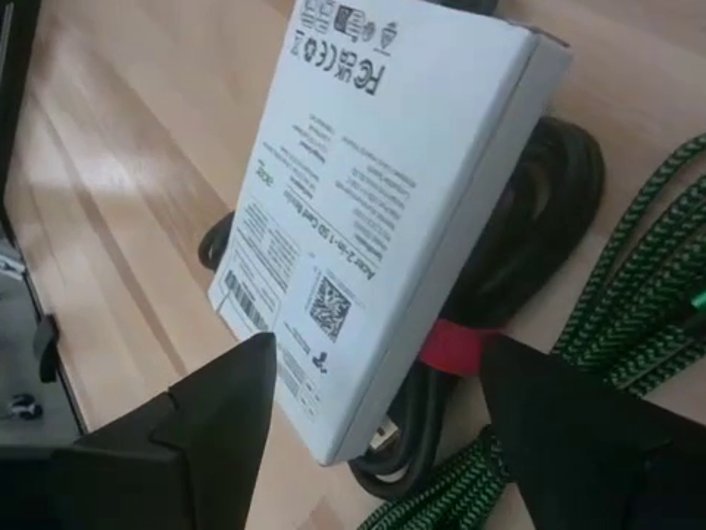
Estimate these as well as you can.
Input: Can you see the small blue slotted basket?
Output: No
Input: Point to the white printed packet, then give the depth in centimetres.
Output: (375,192), 11.2 centimetres
